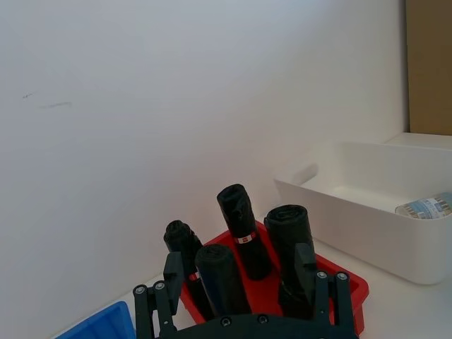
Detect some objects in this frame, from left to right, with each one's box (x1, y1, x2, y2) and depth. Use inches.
- black trash bag roll: [164, 220, 214, 321], 14.0 in
- red plastic bin: [181, 222, 369, 335], 16.7 in
- black trash bag roll: [195, 244, 251, 317], 10.8 in
- black trash bag roll: [217, 184, 272, 280], 15.5 in
- black trash bag roll: [264, 205, 314, 319], 12.1 in
- white plastic bin: [275, 143, 452, 284], 23.7 in
- clear container with label: [395, 192, 452, 220], 16.8 in
- brown cardboard box: [406, 0, 452, 135], 27.5 in

